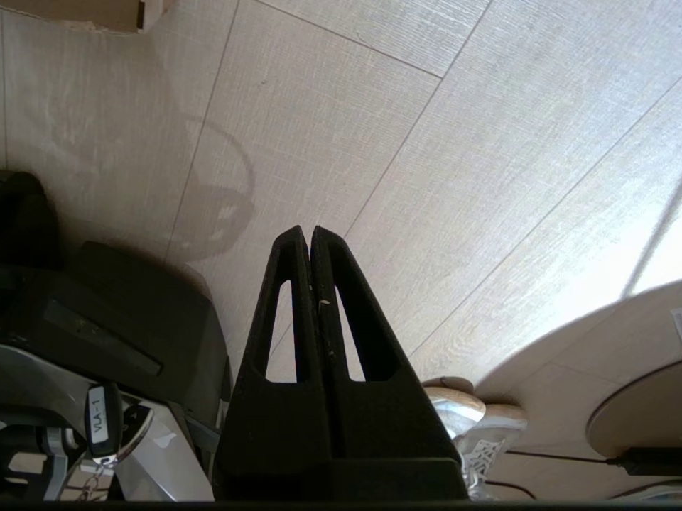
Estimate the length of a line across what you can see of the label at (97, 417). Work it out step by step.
Actual size ≈ 4.0 cm
Edges: (95, 387), (99, 442)
Size in pixels = sqrt((99 - 95)^2 + (442 - 387)^2) = 55 px
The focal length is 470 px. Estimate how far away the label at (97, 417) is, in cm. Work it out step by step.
Distance = focal length * actual size / size in pixels = 470 * 4.0 / 55 = 34.2 cm
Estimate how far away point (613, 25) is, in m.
0.39
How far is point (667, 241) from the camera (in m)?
0.54
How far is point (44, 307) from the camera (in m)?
0.37
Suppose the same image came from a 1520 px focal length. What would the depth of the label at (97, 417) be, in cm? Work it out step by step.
Distance = focal length * actual size / size in pixels = 1520 * 4.0 / 55 = 110.5 cm
